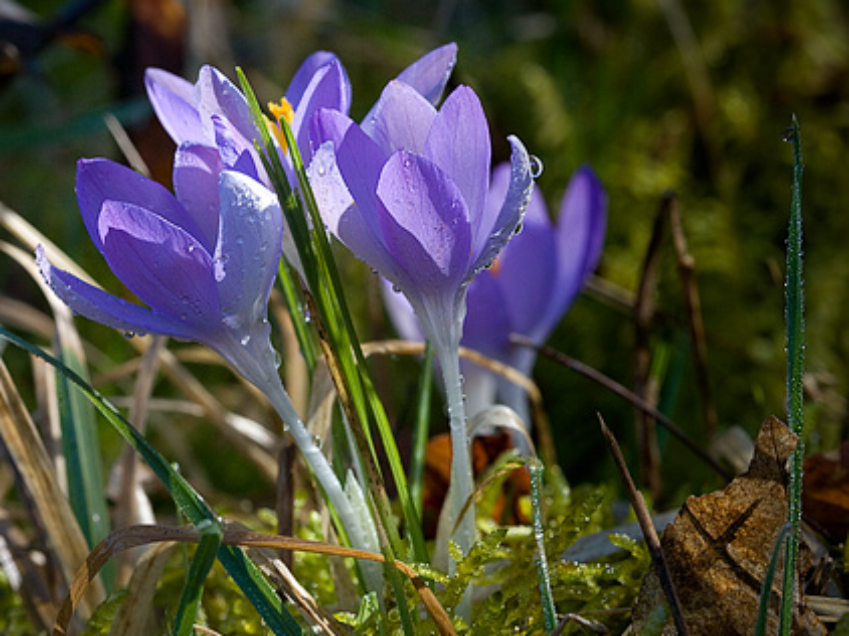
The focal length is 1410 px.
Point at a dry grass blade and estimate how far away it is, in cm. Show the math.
Location: (254, 544)
Opposite edges: (89, 556), (435, 596)
Span in the image = √((435 - 89)² + (596 - 556)²) = 348 px
Real span ≈ 6.9 cm
Depth = focal length · real span / span in the image = 1410 · 6.9 / 348 = 28.0 cm
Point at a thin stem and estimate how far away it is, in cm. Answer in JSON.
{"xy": [791, 395], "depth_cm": 26.8}
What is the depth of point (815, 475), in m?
0.326
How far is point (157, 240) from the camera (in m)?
0.257
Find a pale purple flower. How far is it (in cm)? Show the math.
Location: (421, 226)
Opposite edges: (397, 81), (469, 548)
Span in the image = √((469 - 397)² + (548 - 81)²) = 473 px
Real span ≈ 8.8 cm
Depth = focal length · real span / span in the image = 1410 · 8.8 / 473 = 26.2 cm
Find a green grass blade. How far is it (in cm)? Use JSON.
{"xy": [343, 353], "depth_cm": 28.7}
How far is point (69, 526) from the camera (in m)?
0.336
